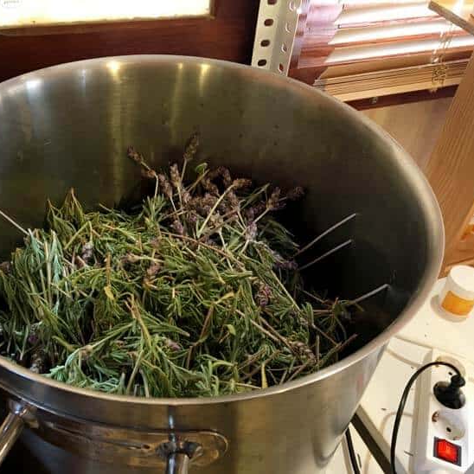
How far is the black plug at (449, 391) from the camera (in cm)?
77.7
